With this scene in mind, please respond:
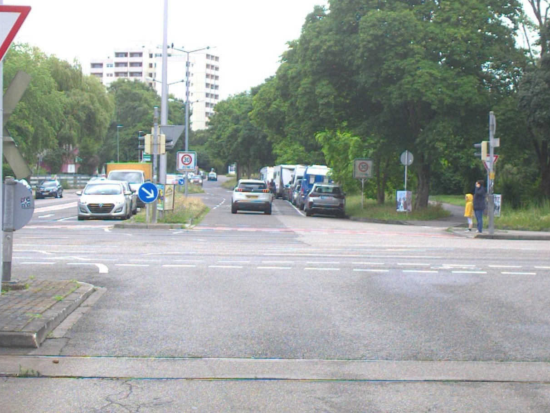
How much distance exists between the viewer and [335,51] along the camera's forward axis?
66.8m

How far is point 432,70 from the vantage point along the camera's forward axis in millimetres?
63904

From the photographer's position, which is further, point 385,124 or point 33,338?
point 385,124

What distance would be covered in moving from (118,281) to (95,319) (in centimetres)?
427

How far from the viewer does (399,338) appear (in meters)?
14.7

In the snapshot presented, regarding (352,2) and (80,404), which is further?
(352,2)

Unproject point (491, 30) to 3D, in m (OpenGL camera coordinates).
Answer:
(9.01, 7.27, -65.03)

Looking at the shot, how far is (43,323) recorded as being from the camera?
14453 mm

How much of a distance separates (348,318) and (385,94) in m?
54.6

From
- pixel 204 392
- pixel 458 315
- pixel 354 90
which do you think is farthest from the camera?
pixel 354 90

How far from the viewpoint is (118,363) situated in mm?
12803

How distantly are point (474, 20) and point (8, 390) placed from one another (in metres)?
56.6

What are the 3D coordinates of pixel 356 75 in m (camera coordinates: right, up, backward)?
(3.68, 5.90, -70.73)

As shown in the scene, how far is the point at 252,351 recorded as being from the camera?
44.9ft

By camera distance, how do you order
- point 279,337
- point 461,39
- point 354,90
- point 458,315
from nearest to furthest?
1. point 279,337
2. point 458,315
3. point 461,39
4. point 354,90

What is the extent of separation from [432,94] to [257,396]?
53750mm

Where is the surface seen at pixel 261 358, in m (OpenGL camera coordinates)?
(-0.12, -1.29, -13.36)

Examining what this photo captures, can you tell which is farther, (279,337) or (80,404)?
(279,337)

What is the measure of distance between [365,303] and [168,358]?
4.61 metres

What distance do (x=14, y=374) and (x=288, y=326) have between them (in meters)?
3.98

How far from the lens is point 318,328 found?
1526 centimetres

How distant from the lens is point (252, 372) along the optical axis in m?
12.4

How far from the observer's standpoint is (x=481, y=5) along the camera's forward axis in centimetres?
6526
